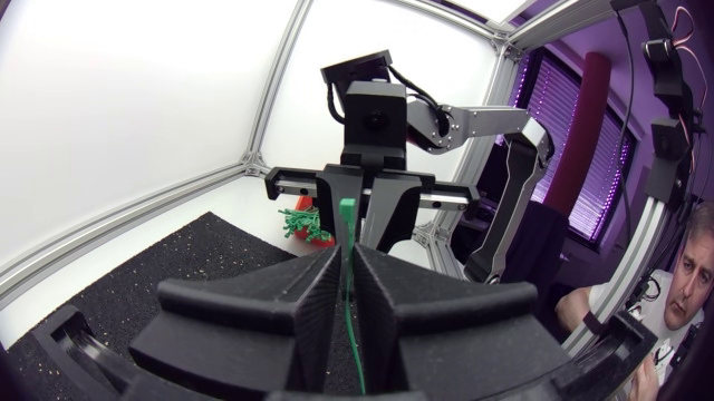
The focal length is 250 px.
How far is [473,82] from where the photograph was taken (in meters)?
0.726

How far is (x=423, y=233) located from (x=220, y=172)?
69.1 centimetres

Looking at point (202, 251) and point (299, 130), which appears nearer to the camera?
point (202, 251)

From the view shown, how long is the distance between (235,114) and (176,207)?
1.133 ft

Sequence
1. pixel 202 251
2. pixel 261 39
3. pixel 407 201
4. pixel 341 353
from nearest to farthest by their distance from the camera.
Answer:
pixel 407 201
pixel 341 353
pixel 202 251
pixel 261 39

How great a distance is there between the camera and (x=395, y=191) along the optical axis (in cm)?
15.3

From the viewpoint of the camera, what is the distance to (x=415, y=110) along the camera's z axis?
24.9cm

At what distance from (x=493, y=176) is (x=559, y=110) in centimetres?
160.9

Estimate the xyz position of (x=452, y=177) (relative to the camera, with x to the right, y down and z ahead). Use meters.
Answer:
(0.362, -0.014, 0.813)

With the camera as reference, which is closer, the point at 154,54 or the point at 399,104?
the point at 399,104

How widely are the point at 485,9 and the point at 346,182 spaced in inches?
30.67

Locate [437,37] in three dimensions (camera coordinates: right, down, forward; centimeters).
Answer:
(30.5, -48.3, 70.7)

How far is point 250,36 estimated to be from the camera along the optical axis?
0.595 m

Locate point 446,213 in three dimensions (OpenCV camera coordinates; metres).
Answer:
(0.341, 0.108, 0.811)

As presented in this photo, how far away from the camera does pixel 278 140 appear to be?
0.874m

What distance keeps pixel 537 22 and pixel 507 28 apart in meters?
0.176

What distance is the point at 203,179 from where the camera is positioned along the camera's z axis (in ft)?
2.032

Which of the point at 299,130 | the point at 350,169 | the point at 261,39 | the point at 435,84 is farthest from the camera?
the point at 299,130

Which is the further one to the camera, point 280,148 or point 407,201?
point 280,148

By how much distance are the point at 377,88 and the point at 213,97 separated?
57.2 cm

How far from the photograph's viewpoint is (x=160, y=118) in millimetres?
419

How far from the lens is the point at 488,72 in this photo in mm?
707

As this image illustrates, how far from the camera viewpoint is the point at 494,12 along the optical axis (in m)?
0.543
